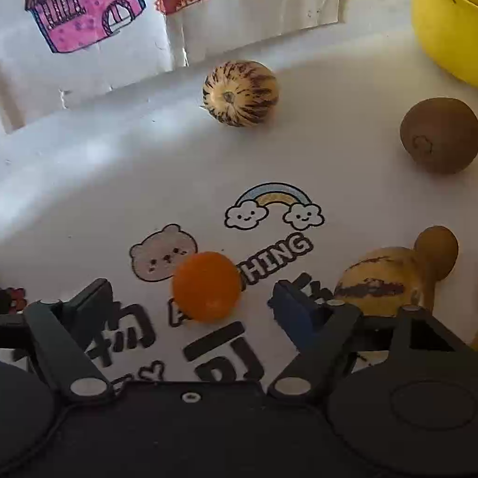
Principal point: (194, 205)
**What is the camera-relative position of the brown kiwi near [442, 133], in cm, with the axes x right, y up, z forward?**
(15.5, 4.3, 17.1)

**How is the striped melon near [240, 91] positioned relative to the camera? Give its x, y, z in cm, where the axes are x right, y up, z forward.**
(3.3, 7.5, 22.2)

